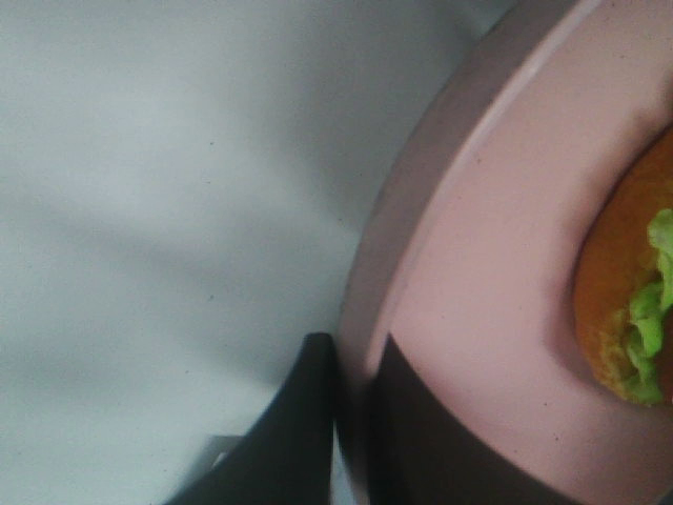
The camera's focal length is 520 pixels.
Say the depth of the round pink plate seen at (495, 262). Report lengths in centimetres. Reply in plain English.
14.0 cm from the camera.
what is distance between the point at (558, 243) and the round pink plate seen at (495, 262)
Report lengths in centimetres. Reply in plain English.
Close to 2.3 cm.
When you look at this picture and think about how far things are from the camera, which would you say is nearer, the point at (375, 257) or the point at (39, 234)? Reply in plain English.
The point at (375, 257) sits closer.
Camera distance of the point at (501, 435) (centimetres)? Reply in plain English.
About 15.7 cm.
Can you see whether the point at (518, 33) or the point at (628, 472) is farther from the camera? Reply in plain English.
The point at (628, 472) is the more distant one.
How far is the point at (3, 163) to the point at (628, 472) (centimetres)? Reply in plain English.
It comes to 23.1 cm.
